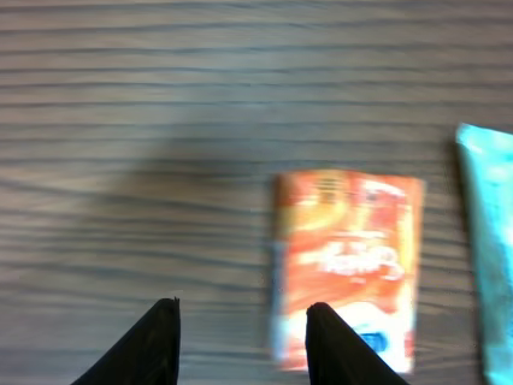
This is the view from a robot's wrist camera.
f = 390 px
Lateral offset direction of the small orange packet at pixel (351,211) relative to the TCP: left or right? Right
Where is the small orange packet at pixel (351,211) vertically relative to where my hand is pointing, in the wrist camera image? 0.1 cm up
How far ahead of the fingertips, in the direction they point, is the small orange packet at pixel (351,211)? 5.3 cm
